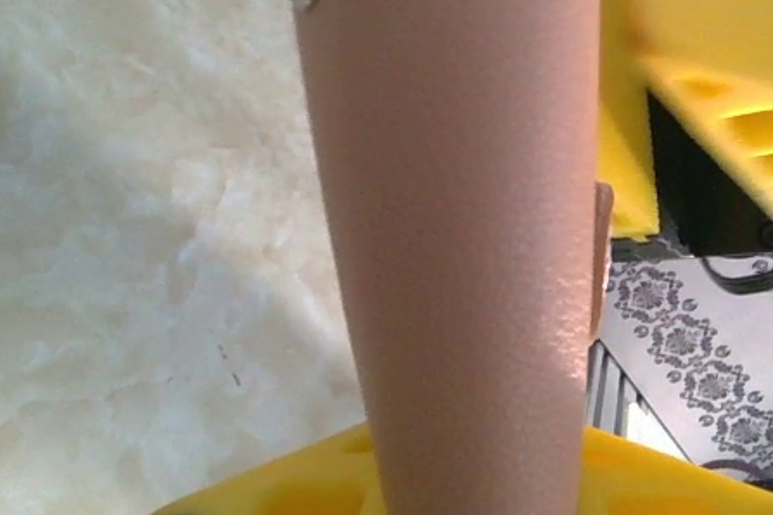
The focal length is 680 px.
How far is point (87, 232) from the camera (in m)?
0.287
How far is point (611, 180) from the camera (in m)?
0.132
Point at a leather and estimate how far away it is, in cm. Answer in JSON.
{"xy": [448, 37], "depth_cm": 4.5}
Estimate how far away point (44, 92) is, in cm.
30.9
